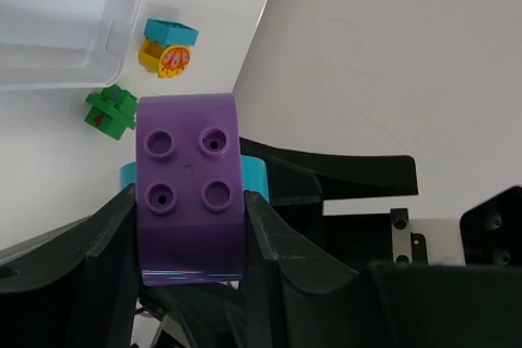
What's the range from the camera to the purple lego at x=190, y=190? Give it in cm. 12.7 centimeters.
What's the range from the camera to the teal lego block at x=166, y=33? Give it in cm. 46.7 centimeters.
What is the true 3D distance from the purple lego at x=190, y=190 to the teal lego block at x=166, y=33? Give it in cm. 37.0 centimeters.
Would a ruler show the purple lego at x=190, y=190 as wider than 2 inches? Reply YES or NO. NO.
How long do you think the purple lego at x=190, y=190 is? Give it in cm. 6.0 centimeters.
